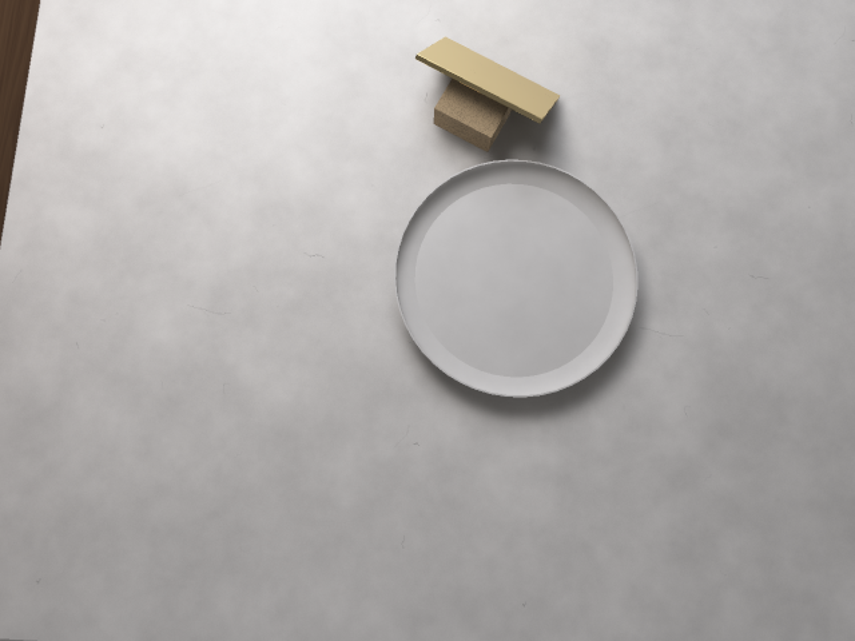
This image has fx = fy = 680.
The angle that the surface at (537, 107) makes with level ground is 41°.
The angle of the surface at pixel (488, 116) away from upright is 90°.
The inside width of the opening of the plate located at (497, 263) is 0.209 meters.
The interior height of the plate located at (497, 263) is 0.012 meters.
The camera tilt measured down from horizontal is 80°.
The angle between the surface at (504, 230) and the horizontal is 0°.
